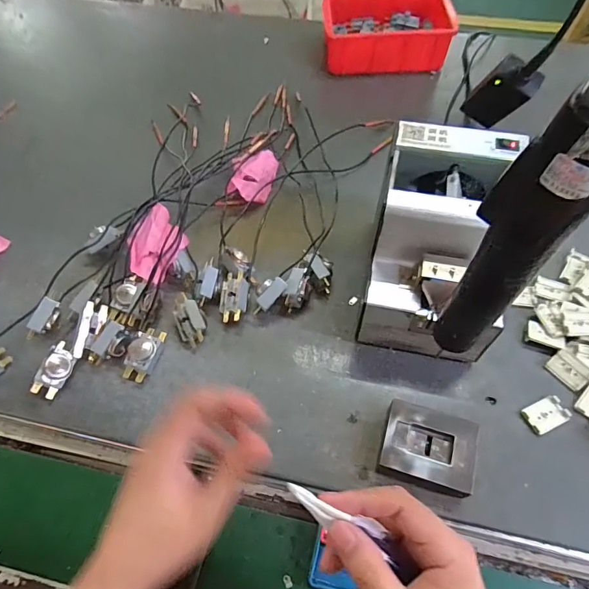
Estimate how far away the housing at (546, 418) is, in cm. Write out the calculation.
Edges: (530, 428), (567, 408)
Real size ≈ 4.1 cm
Apparent size = √((567 - 530)² + (428 - 408)²) = 42 px
Focal length ≈ 420 px
Depth = focal length × real size / apparent size = 420 × 4.1 / 42 = 41.0 cm
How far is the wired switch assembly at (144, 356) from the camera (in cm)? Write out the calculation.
Edges: (153, 329), (131, 380)
Real size ≈ 5.9 cm
Apparent size = √((153 - 131)² + (380 - 329)²) = 56 px
Depth = focal length × real size / apparent size = 420 × 5.9 / 56 = 44.2 cm
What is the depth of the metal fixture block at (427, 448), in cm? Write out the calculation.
Edges: (383, 434), (475, 462)
Real size ≈ 9.0 cm
Apparent size = √((475 - 383)² + (462 - 434)²) = 96 px
Depth = focal length × real size / apparent size = 420 × 9.0 / 96 = 39.4 cm
